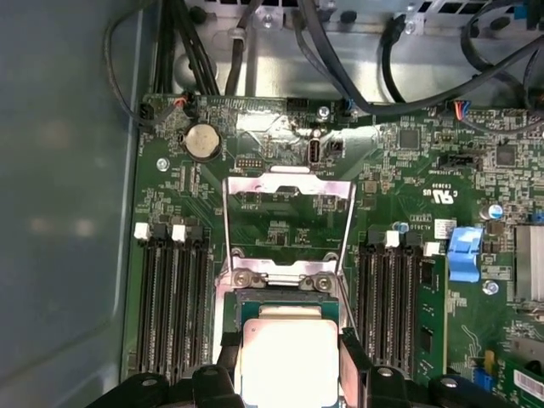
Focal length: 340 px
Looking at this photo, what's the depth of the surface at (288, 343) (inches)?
Estimated at 5.7in.
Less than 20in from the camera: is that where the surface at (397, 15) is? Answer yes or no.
yes
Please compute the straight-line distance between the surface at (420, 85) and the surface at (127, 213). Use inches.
The distance is about 7.8in.
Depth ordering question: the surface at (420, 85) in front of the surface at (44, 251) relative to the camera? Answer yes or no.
no
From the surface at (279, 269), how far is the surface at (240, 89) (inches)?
roughly 4.7in
